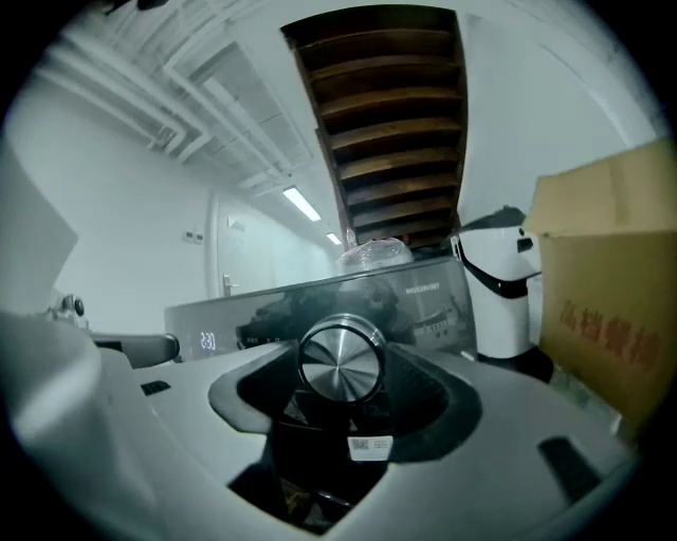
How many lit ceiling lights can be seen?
Two
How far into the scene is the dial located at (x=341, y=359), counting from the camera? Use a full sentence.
The distance from the camera to the dial located at (x=341, y=359) is 89 mm.
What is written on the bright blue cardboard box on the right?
The cardboard box on the right is brown, not blue, and it has red Chinese characters on it.
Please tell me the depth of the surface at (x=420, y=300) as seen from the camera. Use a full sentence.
The camera is separated from the surface at (x=420, y=300) by 106 mm.
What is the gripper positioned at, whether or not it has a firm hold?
A round silver dial
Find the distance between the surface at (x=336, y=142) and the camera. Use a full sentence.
The surface at (x=336, y=142) lies at roughly 1100 mm from the camera.
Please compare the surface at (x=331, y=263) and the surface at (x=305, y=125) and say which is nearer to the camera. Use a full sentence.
The surface at (x=331, y=263) and the surface at (x=305, y=125) differ in depth, and the closer of them is the surface at (x=305, y=125).
